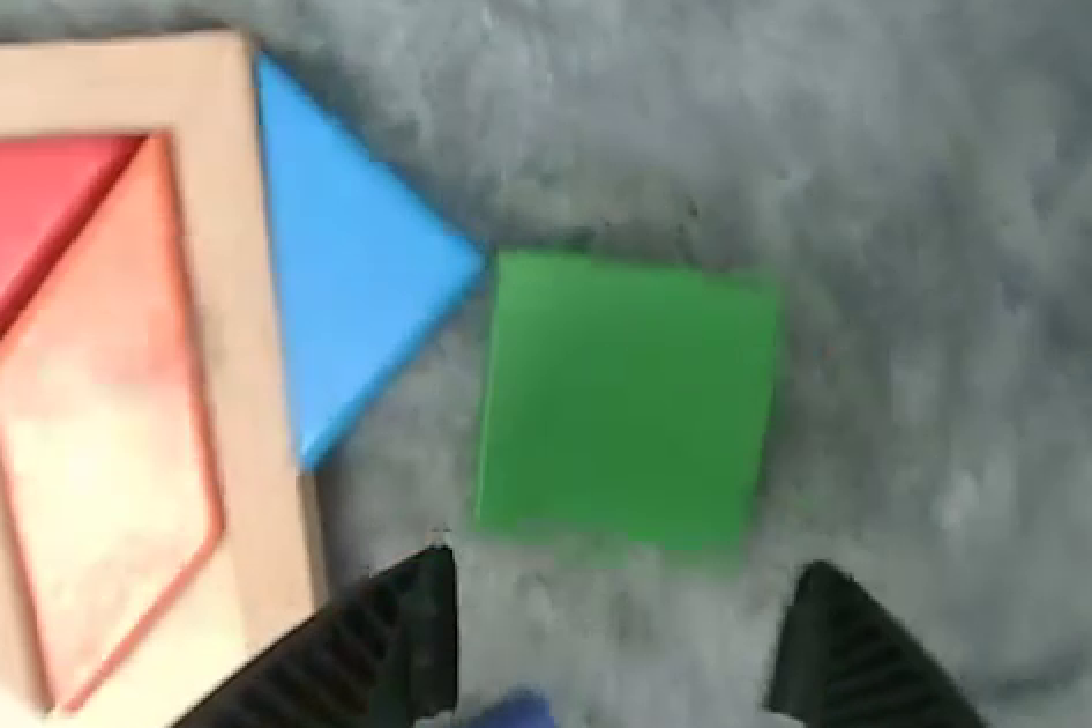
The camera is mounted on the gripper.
From the camera's view, does putting your hand on the left side of the blue triangle at [370, 269] and pushing move the blue triangle at [370, 269] toward the green square at [626, 373]? yes
If the camera were centred on the green square at [626, 373] and should pan to centre the blue triangle at [370, 269], which pan direction would be an error, right or left? right
